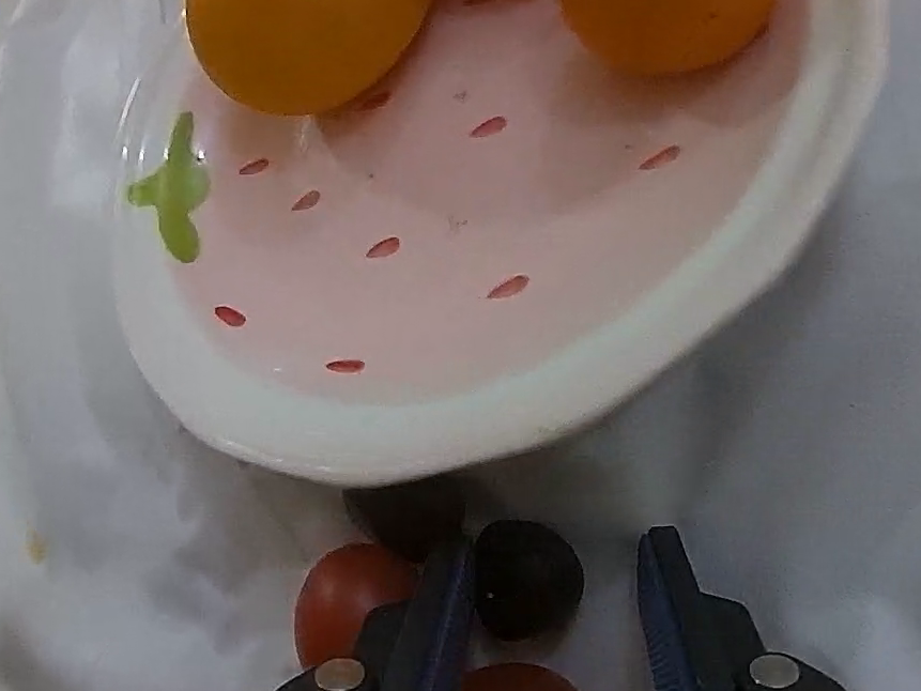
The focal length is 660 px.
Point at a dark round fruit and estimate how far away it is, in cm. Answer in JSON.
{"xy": [526, 568], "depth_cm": 11.1}
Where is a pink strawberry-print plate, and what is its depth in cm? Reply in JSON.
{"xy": [425, 278], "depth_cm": 13.9}
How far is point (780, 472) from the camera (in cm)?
10.4
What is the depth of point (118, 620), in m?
0.15
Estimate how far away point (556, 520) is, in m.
0.12
